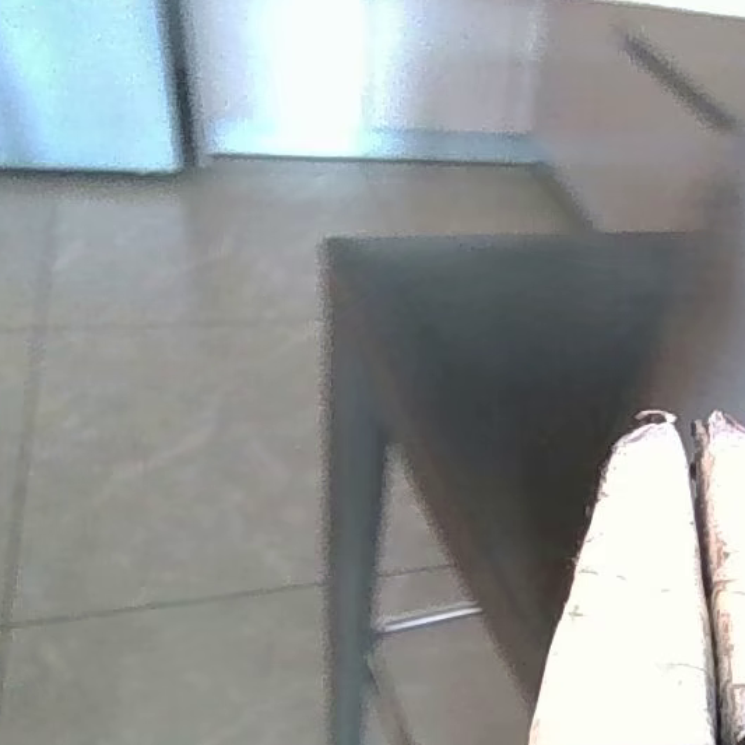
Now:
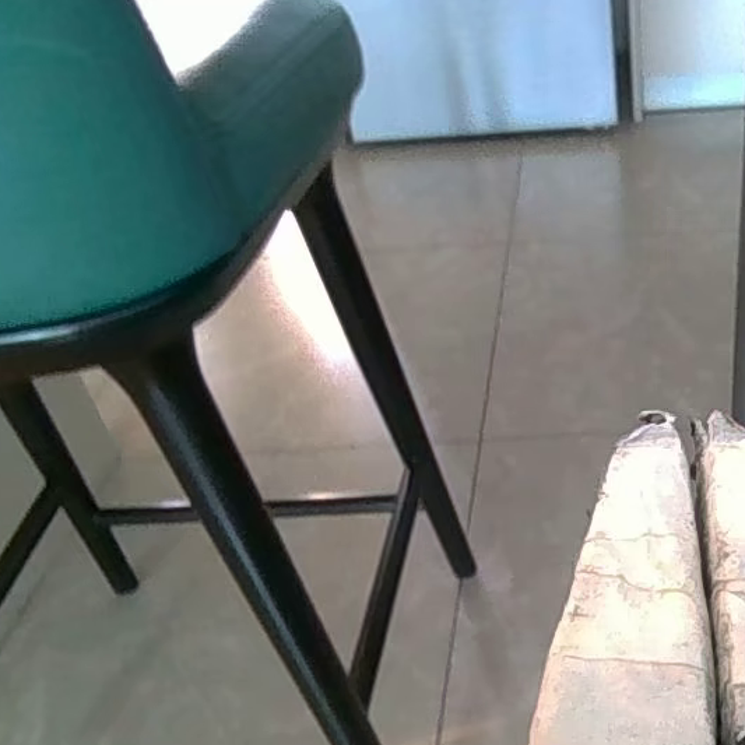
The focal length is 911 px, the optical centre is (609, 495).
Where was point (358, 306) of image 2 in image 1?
out of view
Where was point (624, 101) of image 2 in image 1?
[185, 143]
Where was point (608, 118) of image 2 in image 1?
[166, 164]
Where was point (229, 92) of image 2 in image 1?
out of view
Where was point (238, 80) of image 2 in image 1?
out of view
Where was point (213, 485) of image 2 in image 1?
out of view
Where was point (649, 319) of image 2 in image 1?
[227, 440]
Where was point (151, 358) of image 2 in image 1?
out of view
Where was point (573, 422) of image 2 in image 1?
[134, 591]
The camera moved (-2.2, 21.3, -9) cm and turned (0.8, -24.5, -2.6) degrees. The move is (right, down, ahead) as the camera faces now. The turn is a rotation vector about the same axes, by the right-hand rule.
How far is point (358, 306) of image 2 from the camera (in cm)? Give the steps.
Same point in image 1: out of view, so can't triangulate
Depth by eye ≈ 76.8 cm
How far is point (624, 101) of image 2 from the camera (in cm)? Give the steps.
Same point in image 1: (185, 143)
Lens distortion: small
Corrected for the turn = (185, 143) rotated by (-0.8, 24.5, 2.6) degrees = (617, 180)
Disparity in y = 180 − 101 = 79 px
Pixels from centre = 180 − 495 = -315 px
Depth = (focal length × move down − pixels from centre × move ahead) / disparity = (911 × 21.3 − (-315) × (-9)) / 79 = (19404.3 − 2835) / 79 = 16569.3 / 79 = 209.7 cm
